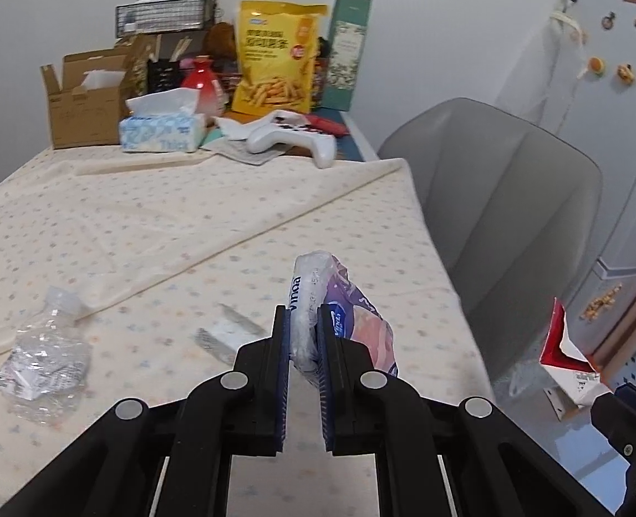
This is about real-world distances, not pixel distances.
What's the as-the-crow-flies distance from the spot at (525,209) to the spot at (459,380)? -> About 40.2cm apart.
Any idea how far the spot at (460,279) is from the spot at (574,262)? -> They're about 26.0cm apart.
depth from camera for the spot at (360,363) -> It's 9.1cm away.
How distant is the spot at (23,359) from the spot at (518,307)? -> Estimated: 64.2cm.
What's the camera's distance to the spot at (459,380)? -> The camera is 26.2cm from the spot at (459,380).
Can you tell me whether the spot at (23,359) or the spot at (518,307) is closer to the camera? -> I'd say the spot at (23,359).
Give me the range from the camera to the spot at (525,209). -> Its depth is about 52.0cm.
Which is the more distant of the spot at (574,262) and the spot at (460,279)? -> I'd go with the spot at (460,279).
